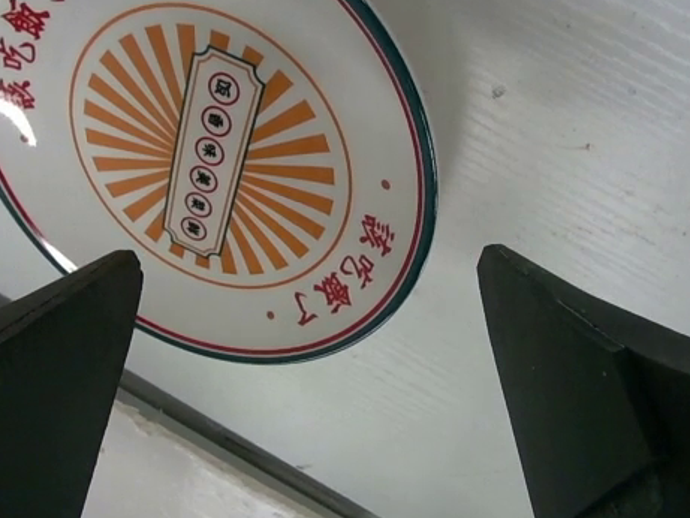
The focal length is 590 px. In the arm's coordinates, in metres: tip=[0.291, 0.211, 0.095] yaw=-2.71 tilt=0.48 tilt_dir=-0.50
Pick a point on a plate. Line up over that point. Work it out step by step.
Plate: pixel (184, 89)
Spot straight below the gripper: (358, 174)
Gap right in the picture: about -0.061 m
Gap up in the picture: about 0.023 m
Picture right, in the arm's axes = (cos(yaw), sin(yaw)) = (cos(-2.71), sin(-2.71)) = (-0.908, -0.418)
Picture up, in the arm's axes = (-sin(yaw), cos(yaw)) = (0.418, -0.908)
Move = gap right * picture right + gap up * picture up = -0.061 * (-0.908, -0.418) + 0.023 * (0.418, -0.908) = (0.065, 0.005) m
Goal = tip + move = (0.291, 0.211) + (0.065, 0.005) = (0.356, 0.216) m
Distance to move = sqrt(0.065^2 + 0.005^2) = 0.065 m
Lined up already (within 0.02 m)? 0.065 >= 0.02, so no
